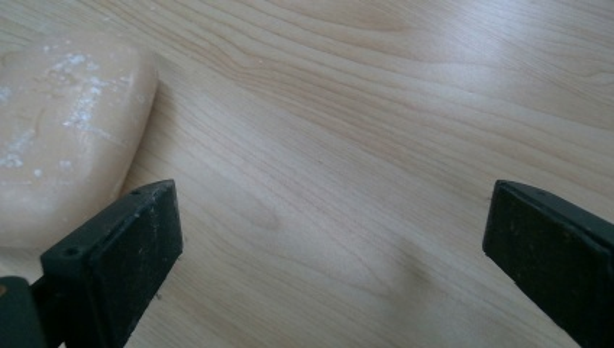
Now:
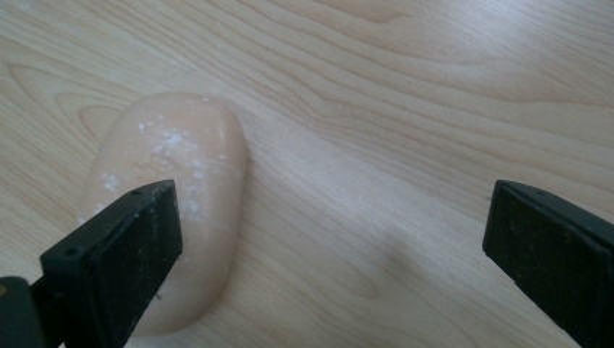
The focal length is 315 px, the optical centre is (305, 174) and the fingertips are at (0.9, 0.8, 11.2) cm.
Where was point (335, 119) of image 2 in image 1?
[253, 71]
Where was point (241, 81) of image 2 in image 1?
[167, 37]
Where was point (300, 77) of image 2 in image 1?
[225, 36]
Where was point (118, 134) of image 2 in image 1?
[22, 55]
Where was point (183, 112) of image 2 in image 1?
[91, 40]
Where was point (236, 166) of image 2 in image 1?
[139, 90]
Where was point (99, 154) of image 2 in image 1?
[1, 75]
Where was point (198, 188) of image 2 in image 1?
[93, 101]
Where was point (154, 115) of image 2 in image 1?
[61, 40]
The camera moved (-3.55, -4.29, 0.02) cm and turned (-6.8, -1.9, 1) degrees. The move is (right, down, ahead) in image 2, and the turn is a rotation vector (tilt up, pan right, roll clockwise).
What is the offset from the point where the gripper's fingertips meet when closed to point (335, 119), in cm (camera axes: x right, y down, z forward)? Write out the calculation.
Match in image 1: (253, 71)
Lens distortion: small
Corrected for the turn = (253, 71) rotated by (6.8, 1.9, -1) degrees = (259, 29)
Disparity in y = 29 - 119 = -90 px
Pixels from centre = 29 - 174 = -145 px
Depth = (focal length * move down - pixels from centre * move ahead) / disparity = (315 * (-4.29) - (-145) * 0.02) / (-90) = (-1351.35 - (-2.9)) / (-90) = -1348.45 / (-90) = 15.0 cm
Right of the camera = (x - centre x) * depth / focal length = (335 - 305) * 15.0 / 315 = 1.4 cm
Down from the camera = (y - centre y) * depth / focal length = (119 - 174) * 15.0 / 315 = -2.6 cm
Offset = (right, down, depth) - fingertips = (1.4, -2.6, 15.0) - (0.9, 0.8, 11.2) = (0.5, -3.4, 3.8) cm
If I closed now, would that point be between the fingertips? no
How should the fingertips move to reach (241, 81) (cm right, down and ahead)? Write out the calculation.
Match in image 1: (167, 37)
Lens distortion: small
Corrected for the turn = (167, 37) rotated by (6.8, 1.9, -1) degrees = (169, -5)
Disparity in y = -5 - 81 = -86 px
Pixels from centre = -5 - 174 = -179 px
Depth = (focal length * move down - pixels from centre * move ahead) / disparity = (315 * (-4.29) - (-179) * 0.02) / (-86) = (-1351.35 - (-3.58)) / (-86) = -1347.77 / (-86) = 15.7 cm
Right of the camera = (x - centre x) * depth / focal length = (241 - 305) * 15.7 / 315 = -3.2 cm
Down from the camera = (y - centre y) * depth / focal length = (81 - 174) * 15.7 / 315 = -4.6 cm
Offset = (right, down, depth) - fingertips = (-3.2, -4.6, 15.7) - (0.9, 0.8, 11.2) = (-4.1, -5.4, 4.5) cm
If I closed now, would that point be between the fingertips? no
